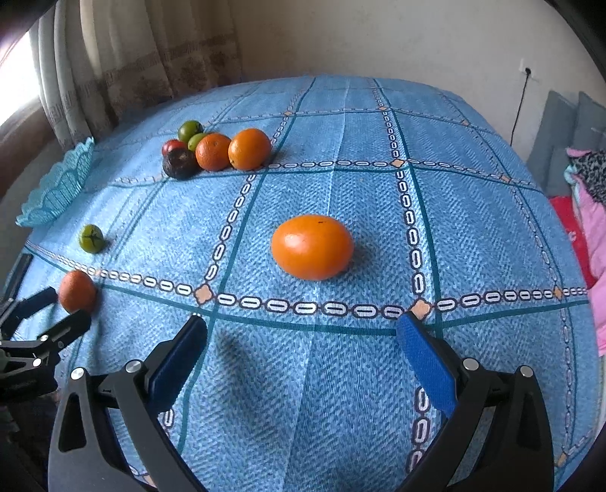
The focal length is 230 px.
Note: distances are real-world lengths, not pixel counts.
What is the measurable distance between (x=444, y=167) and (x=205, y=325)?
21.8 centimetres

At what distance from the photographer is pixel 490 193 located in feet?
0.483

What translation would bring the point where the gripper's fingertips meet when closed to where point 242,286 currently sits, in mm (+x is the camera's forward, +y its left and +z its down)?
(4, 35, -15)

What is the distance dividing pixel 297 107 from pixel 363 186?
20.0 centimetres

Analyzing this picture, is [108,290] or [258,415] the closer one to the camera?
[258,415]

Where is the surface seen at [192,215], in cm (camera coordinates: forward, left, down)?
(17.5, 8.9, -2.8)

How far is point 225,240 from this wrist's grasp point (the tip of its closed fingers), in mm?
74

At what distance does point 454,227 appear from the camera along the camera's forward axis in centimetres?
13.2

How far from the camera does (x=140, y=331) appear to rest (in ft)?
0.390

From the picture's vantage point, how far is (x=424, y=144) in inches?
7.73

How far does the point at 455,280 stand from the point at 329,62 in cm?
114.3

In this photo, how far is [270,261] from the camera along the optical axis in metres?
0.141

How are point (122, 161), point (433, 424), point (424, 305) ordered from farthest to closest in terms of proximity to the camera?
point (122, 161), point (424, 305), point (433, 424)

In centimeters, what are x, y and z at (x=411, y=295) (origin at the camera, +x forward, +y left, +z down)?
(11.4, -5.9, 2.5)

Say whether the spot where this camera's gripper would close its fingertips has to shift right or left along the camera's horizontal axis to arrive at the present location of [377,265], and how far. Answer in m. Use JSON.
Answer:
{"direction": "right", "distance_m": 0.042}

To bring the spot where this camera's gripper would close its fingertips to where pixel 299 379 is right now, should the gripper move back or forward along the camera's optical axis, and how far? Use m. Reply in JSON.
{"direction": "back", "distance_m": 0.032}

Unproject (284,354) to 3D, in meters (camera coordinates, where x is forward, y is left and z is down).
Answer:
(0.108, 0.008, 0.052)

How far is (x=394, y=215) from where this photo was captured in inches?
5.88

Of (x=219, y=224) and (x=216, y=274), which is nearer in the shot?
(x=216, y=274)

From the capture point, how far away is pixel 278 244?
0.118 meters

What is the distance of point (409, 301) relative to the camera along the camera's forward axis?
0.113 metres

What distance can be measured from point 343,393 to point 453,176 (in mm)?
185

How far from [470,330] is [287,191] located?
156 mm

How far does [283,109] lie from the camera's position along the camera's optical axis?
286mm

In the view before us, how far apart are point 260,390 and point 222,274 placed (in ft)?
0.242

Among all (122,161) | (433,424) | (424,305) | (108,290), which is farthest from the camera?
(122,161)
